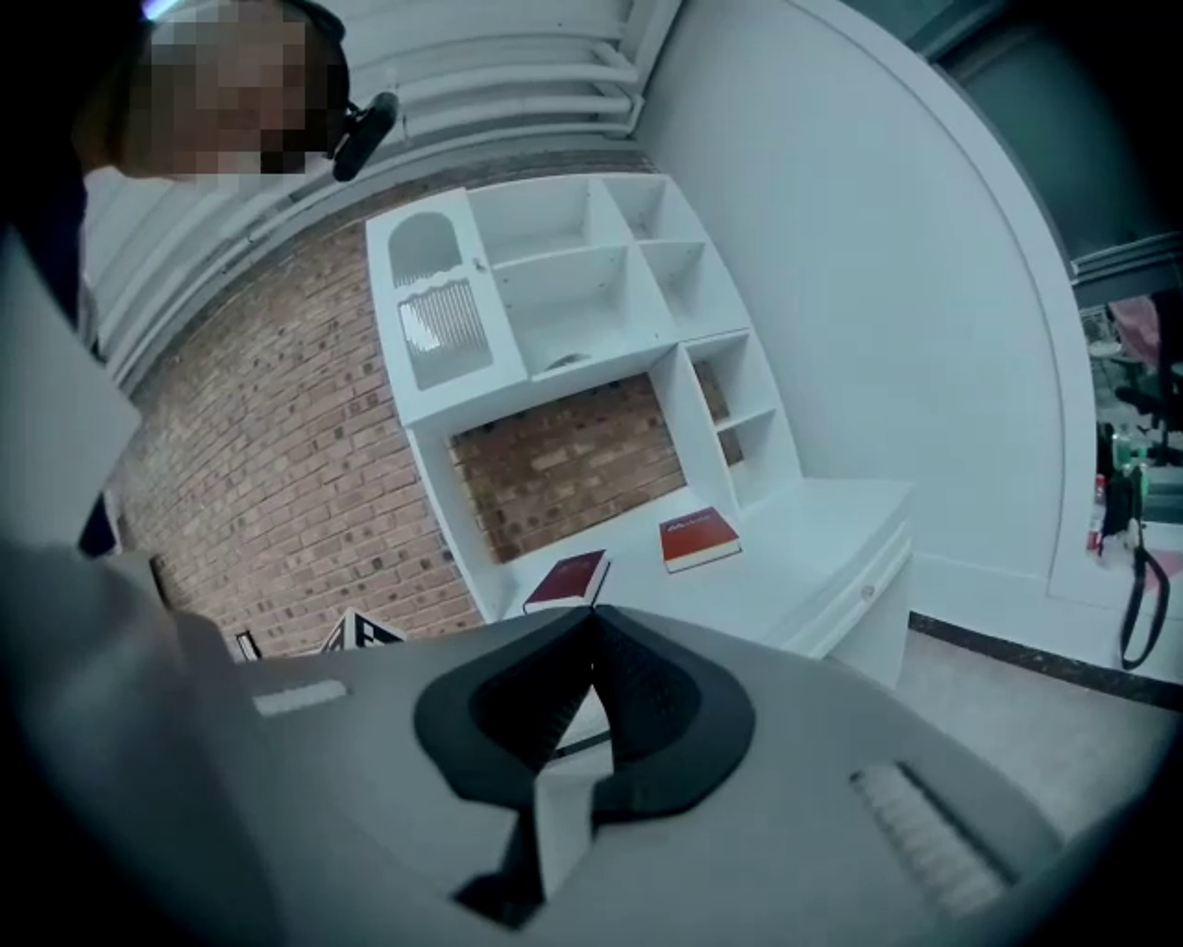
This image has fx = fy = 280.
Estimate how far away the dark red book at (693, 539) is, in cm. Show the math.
True span ~ 16.9 cm
Edges: (662, 550), (731, 527)
Span in the image = sqrt((731 - 662)**2 + (550 - 527)**2) = 73 px
Distance from the camera = focal length * true span / span in the image = 280 * 16.9 / 73 = 64.8 cm
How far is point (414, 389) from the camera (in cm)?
53.4
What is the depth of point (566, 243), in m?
0.852
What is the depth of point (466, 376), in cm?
55.9
